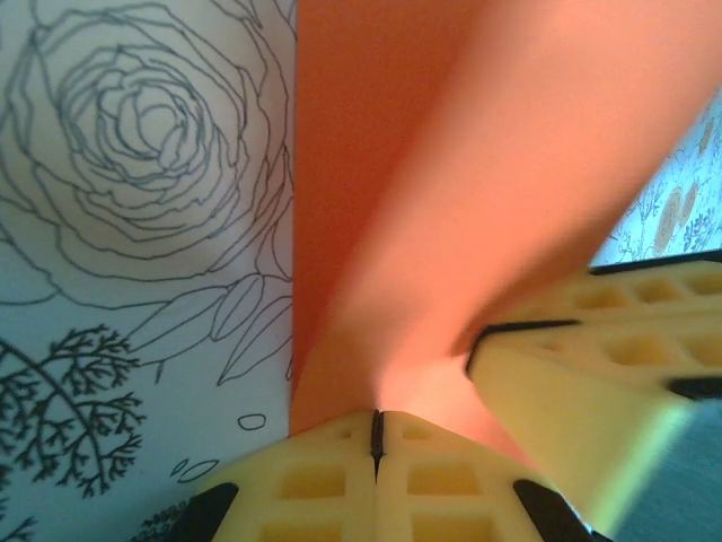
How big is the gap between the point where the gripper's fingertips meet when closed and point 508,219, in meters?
0.06

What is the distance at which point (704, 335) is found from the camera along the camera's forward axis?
0.08 m

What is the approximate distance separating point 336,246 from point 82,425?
0.04m

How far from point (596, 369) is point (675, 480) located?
0.071 ft

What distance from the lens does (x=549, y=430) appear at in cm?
8.7

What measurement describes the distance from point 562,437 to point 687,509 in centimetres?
2.2

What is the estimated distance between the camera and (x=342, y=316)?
78 mm

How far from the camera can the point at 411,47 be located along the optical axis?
70 millimetres

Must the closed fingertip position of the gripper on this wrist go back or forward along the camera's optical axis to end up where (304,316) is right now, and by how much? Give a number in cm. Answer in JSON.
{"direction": "back", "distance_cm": 2.1}

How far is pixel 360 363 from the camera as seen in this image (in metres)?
0.09

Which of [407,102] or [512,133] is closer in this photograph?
[407,102]

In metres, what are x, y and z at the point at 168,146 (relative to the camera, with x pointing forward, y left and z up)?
(0.051, 0.023, 0.015)

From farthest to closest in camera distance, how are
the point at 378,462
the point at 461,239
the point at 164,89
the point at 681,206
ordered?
the point at 681,206
the point at 461,239
the point at 378,462
the point at 164,89

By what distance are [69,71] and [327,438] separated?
0.06 m

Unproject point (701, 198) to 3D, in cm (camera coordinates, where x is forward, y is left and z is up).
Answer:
(27.8, -21.5, 4.7)

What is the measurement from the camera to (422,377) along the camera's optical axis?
0.10 m

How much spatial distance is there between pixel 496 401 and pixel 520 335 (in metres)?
0.01

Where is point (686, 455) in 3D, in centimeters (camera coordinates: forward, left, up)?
(7.3, -5.4, -3.1)

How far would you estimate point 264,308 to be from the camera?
6.7 cm

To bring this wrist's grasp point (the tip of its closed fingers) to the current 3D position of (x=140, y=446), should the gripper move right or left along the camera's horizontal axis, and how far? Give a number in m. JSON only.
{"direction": "left", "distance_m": 0.032}

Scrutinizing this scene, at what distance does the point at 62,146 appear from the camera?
4.4cm

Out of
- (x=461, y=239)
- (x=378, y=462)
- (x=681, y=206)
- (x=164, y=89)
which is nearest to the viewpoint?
(x=164, y=89)

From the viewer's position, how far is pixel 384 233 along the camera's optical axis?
7.9cm

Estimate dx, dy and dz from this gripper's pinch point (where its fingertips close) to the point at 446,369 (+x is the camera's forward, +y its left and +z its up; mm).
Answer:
(12, -18, 11)

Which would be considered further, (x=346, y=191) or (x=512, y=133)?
(x=512, y=133)

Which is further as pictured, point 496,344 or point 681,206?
point 681,206
